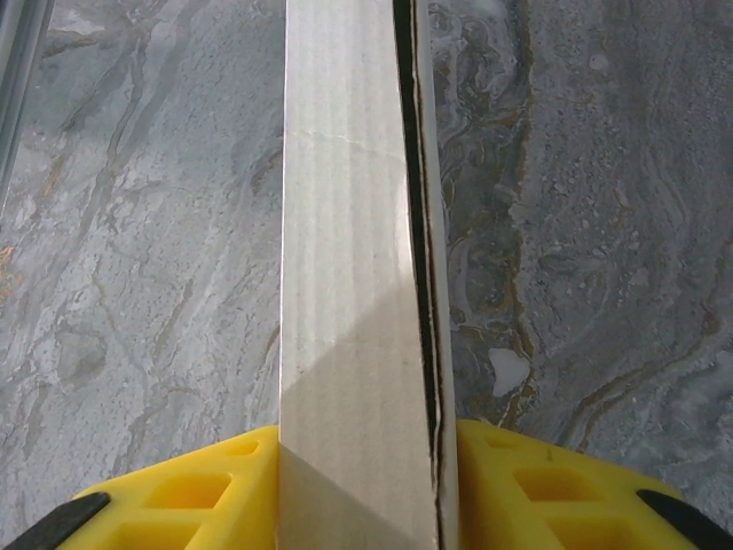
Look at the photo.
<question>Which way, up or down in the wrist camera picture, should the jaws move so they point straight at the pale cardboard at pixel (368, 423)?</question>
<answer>Up.</answer>
